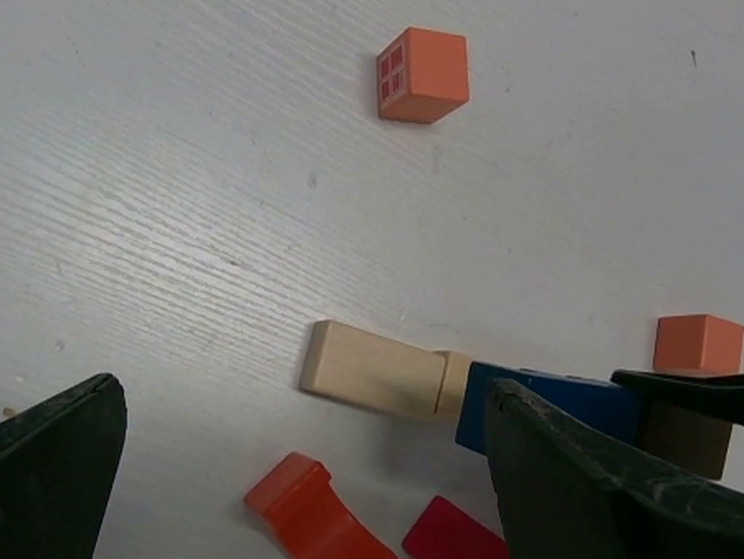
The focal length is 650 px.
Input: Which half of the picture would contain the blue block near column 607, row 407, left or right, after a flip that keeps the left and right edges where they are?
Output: right
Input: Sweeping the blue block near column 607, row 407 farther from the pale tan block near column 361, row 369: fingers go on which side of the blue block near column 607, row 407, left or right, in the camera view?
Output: left
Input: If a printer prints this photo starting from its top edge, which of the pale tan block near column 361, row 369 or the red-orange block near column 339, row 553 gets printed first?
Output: the pale tan block
